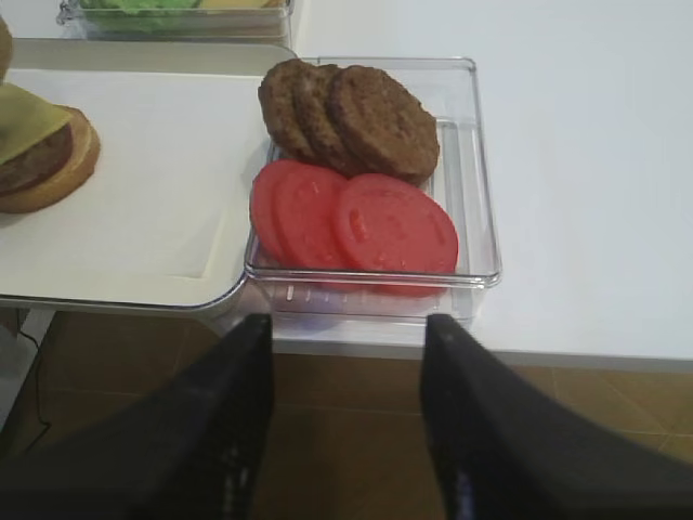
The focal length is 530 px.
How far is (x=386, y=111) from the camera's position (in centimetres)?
34.5

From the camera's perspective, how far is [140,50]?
0.44 m

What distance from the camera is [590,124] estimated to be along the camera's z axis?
41.0cm

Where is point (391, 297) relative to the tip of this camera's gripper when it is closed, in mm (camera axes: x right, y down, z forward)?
(24, 5, 176)

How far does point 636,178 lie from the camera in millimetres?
377

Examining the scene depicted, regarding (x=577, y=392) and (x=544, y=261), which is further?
(x=577, y=392)

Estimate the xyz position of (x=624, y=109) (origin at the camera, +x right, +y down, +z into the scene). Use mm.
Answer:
(216, -105, 419)

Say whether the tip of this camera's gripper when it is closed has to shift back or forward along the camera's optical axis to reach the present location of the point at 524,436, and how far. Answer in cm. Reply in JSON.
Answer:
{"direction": "back", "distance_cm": 5.4}

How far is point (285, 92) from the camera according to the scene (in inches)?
13.54

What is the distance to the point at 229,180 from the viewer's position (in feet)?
1.23

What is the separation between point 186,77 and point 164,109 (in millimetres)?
41

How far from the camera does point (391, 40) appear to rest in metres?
0.48

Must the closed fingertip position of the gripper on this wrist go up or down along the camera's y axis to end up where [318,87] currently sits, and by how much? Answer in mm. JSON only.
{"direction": "up", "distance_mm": 126}

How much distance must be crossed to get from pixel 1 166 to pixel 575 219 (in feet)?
1.23

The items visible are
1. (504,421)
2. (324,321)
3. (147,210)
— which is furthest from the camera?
(147,210)

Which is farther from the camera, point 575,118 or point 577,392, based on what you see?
point 577,392

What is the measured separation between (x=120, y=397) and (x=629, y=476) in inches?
45.99

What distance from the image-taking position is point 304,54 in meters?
0.47

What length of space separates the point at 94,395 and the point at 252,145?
35.56 inches

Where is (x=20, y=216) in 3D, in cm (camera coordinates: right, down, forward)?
(-22.2, -1.9, 35.9)

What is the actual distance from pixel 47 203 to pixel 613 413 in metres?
1.07

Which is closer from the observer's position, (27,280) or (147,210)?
(27,280)

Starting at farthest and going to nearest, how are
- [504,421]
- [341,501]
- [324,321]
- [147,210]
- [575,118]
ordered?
[341,501]
[575,118]
[147,210]
[324,321]
[504,421]

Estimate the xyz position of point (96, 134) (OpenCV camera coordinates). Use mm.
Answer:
(-190, -82, 400)

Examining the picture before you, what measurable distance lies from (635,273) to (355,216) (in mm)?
179

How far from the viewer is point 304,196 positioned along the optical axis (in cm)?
31.6

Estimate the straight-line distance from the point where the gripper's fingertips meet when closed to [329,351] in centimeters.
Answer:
18.4
